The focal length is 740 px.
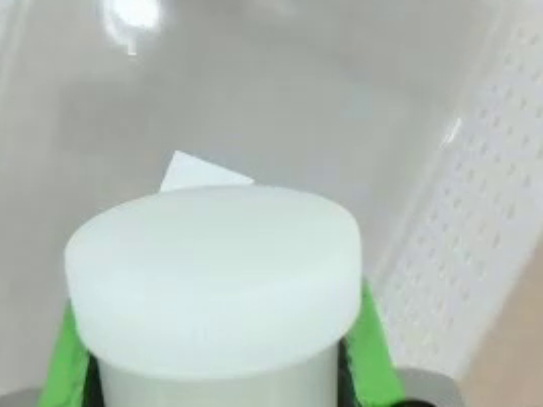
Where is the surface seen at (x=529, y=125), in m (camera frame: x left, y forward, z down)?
(-0.095, 0.259, -0.028)

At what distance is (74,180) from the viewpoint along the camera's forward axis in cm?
29.9

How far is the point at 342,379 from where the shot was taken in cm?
12.4

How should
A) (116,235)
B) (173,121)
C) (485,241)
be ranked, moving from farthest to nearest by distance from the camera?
(173,121) → (485,241) → (116,235)

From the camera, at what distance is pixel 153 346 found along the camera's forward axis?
0.112 meters

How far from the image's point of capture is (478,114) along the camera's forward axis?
29.7 cm

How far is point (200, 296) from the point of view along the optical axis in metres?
0.110

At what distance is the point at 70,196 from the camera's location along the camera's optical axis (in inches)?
11.86

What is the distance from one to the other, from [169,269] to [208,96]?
0.185 metres

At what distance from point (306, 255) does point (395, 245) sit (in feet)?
0.708

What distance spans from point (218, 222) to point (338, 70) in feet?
0.590

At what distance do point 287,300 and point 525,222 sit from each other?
0.530ft

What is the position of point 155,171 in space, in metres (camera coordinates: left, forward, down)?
(0.048, 0.301, -0.013)

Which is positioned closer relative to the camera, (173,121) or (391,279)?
(173,121)

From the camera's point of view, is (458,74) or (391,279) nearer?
(458,74)

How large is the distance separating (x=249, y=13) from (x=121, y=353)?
19.3cm

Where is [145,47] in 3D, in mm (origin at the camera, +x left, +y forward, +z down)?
(49, 281, -61)

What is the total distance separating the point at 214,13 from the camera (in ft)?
0.914

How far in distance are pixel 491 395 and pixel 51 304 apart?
0.227m

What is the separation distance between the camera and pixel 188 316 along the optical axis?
0.360ft

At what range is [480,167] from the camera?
0.285 m

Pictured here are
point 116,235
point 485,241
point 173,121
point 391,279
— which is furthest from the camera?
point 391,279

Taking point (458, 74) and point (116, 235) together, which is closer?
point (116, 235)
